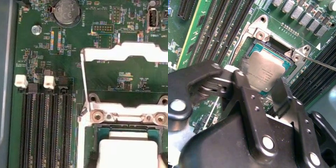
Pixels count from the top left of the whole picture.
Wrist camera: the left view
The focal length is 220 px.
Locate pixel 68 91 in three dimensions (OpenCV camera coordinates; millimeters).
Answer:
(-11, 6, 172)

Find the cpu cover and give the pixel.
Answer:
(133, 51)

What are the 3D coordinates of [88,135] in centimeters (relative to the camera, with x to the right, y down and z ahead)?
(0.4, 3.9, 17.1)

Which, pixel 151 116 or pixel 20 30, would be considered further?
pixel 20 30

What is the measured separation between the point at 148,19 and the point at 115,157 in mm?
102

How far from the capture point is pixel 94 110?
0.539ft

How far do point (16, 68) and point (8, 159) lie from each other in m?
0.070

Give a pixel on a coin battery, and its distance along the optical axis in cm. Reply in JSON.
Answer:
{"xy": [67, 12], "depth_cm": 16.8}

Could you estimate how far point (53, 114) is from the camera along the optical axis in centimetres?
17.4

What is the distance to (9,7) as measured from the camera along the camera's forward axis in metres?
0.173

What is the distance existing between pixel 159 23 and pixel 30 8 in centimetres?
10.3

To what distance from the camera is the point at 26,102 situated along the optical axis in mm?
176

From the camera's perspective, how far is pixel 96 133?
0.549ft

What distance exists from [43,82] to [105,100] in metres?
0.050

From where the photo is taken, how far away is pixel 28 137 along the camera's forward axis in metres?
0.177

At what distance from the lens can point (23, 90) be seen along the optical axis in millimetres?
165

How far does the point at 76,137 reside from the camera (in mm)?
173
